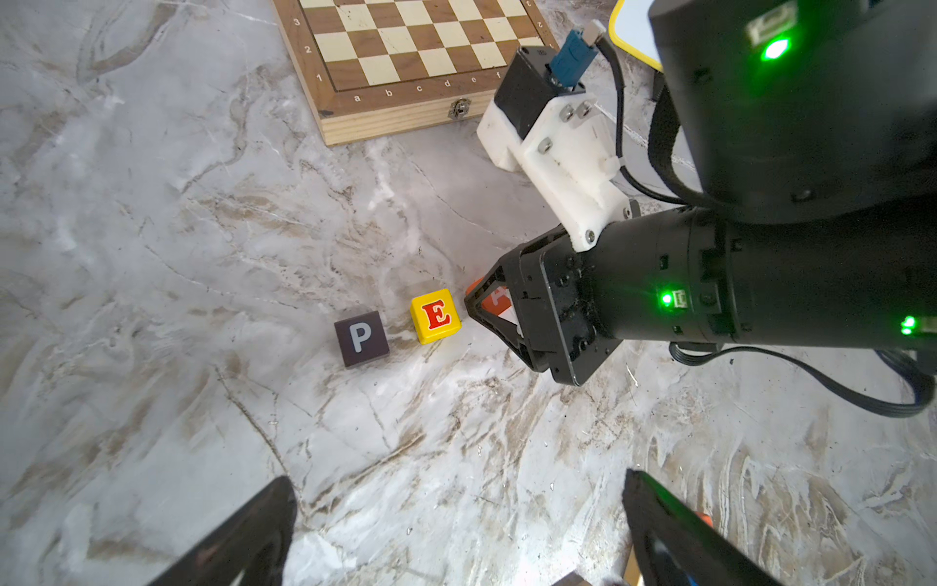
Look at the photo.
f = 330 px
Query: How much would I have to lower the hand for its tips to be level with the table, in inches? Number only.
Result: 5.4
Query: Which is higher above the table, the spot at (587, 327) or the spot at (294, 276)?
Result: spot at (587, 327)
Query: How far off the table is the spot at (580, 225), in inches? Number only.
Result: 4.8
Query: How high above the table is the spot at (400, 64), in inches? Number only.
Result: 1.2
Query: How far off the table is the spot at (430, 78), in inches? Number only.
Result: 1.2
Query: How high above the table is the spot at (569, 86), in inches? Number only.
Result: 5.4
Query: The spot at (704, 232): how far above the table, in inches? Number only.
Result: 6.1
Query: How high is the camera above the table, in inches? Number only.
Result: 9.4
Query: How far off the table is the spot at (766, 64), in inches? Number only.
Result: 8.0
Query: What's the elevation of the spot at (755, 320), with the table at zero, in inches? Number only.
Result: 6.2
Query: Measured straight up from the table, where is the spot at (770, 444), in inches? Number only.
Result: 0.0
